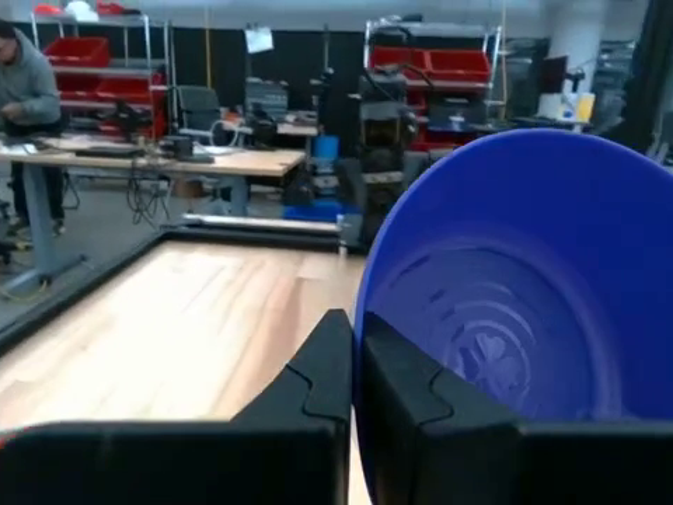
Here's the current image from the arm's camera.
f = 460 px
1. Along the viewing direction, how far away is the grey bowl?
No grey bowl in this image
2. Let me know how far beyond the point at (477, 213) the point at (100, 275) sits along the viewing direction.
About 454 millimetres
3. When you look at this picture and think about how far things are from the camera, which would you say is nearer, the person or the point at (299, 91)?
The person
